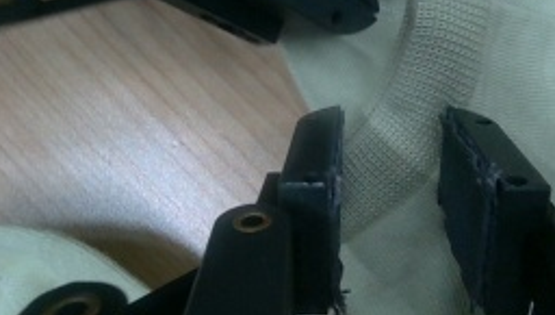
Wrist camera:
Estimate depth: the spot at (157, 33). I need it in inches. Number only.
5.1

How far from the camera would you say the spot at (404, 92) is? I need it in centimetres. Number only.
9.4

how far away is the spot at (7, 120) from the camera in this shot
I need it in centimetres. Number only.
13.6

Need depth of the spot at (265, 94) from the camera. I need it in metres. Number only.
0.122

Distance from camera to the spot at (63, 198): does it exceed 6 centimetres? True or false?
True.

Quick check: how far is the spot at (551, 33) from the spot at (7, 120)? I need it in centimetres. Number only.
13.9

